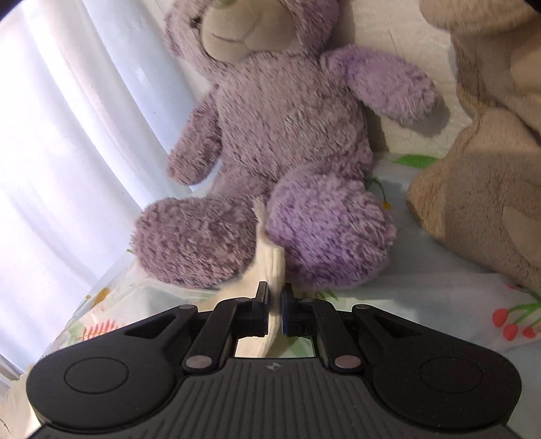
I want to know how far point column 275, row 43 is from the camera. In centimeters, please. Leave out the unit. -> 19.1
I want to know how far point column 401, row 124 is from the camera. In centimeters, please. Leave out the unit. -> 25.3
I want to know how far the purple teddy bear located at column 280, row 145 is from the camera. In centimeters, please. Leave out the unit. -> 23.1
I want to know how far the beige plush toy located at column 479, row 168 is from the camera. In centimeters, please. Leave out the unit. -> 12.4
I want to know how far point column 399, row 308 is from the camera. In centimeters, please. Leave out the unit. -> 15.0
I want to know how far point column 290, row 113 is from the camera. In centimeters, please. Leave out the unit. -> 21.5
